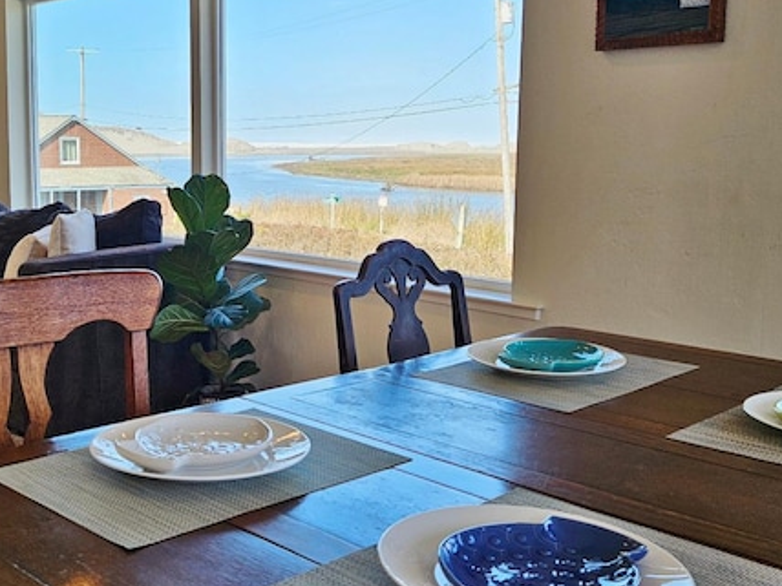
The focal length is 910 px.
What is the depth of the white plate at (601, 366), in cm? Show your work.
Opposite edges: (469, 357), (625, 357)
Real size ≈ 28.6 cm
Size in the image = 625 - 469 = 156 px
Distance = focal length * real size / size in the image = 910 * 28.6 / 156 = 166.8 cm
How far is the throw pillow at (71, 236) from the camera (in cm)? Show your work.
Opposite edges: (49, 235), (96, 235)
Real size ≈ 19.9 cm
Size in the image = 96 - 49 = 47 px
Distance = focal length * real size / size in the image = 910 * 19.9 / 47 = 385.3 cm
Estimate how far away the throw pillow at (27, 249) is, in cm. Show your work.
Opposite edges: (50, 225), (4, 278)
Real size ≈ 31.0 cm
Size in the image = sqrt((50 - 4)^2 + (278 - 225)^2) = 70 px
Distance = focal length * real size / size in the image = 910 * 31.0 / 70 = 403.0 cm
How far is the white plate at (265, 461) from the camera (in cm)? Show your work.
Opposite edges: (89, 446), (310, 446)
Real size ≈ 28.1 cm
Size in the image = 310 - 89 = 221 px
Distance = focal length * real size / size in the image = 910 * 28.1 / 221 = 115.7 cm
